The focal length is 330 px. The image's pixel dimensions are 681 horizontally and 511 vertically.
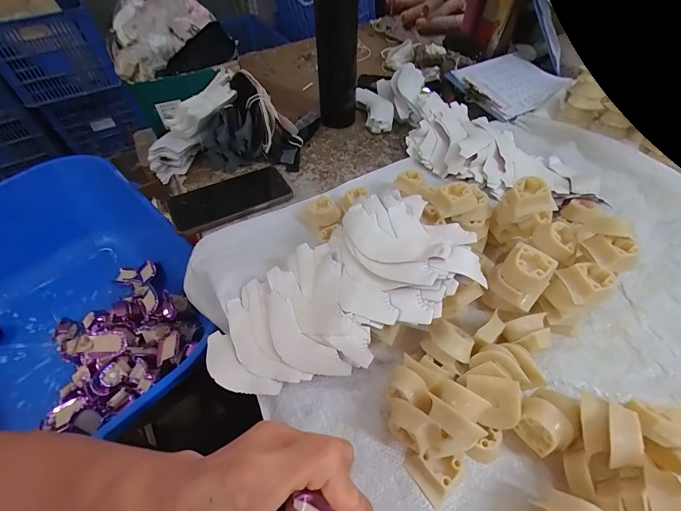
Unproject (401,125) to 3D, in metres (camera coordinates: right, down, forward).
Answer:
(0.111, -0.235, 0.604)

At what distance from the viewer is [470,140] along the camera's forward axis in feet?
1.617

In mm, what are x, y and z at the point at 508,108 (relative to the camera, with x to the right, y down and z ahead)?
(304, -265, 602)

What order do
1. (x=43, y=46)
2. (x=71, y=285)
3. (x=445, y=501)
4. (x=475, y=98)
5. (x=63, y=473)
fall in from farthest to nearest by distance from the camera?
(x=43, y=46) → (x=71, y=285) → (x=475, y=98) → (x=445, y=501) → (x=63, y=473)

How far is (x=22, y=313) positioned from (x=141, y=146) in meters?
0.717

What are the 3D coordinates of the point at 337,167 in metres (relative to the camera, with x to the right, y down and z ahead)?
(-0.005, -0.141, 0.535)

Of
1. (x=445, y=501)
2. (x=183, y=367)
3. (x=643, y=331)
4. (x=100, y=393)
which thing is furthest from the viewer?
(x=100, y=393)

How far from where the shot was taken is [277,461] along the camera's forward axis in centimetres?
15.7

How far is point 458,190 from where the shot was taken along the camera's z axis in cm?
36.4

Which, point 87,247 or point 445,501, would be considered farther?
point 87,247

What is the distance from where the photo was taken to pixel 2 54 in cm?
123.4

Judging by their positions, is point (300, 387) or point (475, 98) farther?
point (475, 98)

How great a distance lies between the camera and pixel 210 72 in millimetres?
539

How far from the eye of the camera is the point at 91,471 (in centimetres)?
20.3

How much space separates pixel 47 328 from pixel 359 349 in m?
0.676

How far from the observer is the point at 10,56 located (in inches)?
48.64

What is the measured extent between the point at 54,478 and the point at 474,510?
0.291 metres

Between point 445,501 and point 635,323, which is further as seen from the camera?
point 635,323

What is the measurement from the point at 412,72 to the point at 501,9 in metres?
0.248

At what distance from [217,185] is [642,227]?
0.582 meters

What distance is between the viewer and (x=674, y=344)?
34.2 centimetres

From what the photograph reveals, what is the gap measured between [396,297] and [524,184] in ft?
0.630

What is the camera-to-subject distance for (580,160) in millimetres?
510
